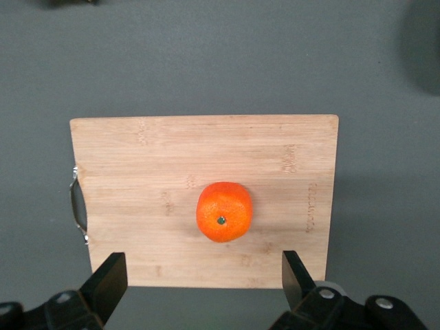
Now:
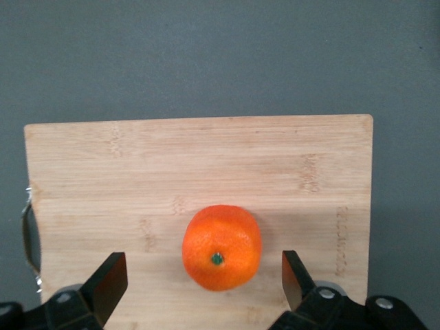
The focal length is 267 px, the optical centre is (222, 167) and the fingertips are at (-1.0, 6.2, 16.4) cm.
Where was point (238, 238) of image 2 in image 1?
[236, 206]
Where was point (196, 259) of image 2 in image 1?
[207, 220]
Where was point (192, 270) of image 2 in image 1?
[204, 228]
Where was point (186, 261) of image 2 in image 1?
[199, 222]
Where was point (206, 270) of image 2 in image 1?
[213, 228]
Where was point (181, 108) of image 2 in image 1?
[192, 107]
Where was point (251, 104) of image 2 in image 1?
[247, 103]
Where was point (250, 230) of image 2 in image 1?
[244, 201]
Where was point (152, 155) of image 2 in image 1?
[171, 143]
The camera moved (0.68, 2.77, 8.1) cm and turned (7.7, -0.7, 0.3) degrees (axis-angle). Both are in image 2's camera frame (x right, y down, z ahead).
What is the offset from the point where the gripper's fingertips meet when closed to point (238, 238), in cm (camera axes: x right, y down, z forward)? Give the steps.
Same point in image 1: (236, 206)
Lens distortion: small
Corrected for the turn = (236, 206) rotated by (-7.7, 0.7, -0.3) degrees = (240, 244)
Shift in y = 244 - 238 = 6 px, too small to triangulate
Depth: about 20.3 cm
Right of the camera = (x - centre x) * depth / focal length = (238 - 222) * 20.3 / 267 = 1.2 cm
Down from the camera = (y - centre y) * depth / focal length = (238 - 167) * 20.3 / 267 = 5.4 cm
Offset = (right, down, depth) - fingertips = (1.2, 5.4, 20.3) - (-1.0, 6.2, 16.4) = (2.2, -0.8, 3.9) cm
Would closing now pinch that exact spot? no
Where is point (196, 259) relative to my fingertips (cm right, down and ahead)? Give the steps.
Same point in image 1: (207, 220)
Lens distortion: small
Corrected for the turn = (207, 220) rotated by (-7.7, 0.7, -0.3) degrees = (210, 259)
Shift in x = 210 - 196 = 14 px
Pixels from centre = 210 - 222 = -12 px
Depth = (focal length * move right - pixels from centre * move ahead) / shift = (267 * 0.68 - (-12) * 8.1) / 14 = (181.56 - (-97.2)) / 14 = 278.76 / 14 = 19.9 cm
Right of the camera = (x - centre x) * depth / focal length = (196 - 222) * 19.9 / 267 = -1.9 cm
Down from the camera = (y - centre y) * depth / focal length = (259 - 167) * 19.9 / 267 = 6.9 cm
Offset = (right, down, depth) - fingertips = (-1.9, 6.9, 19.9) - (-1.0, 6.2, 16.4) = (-0.9, 0.7, 3.5) cm
Would closing now pinch that exact spot? no
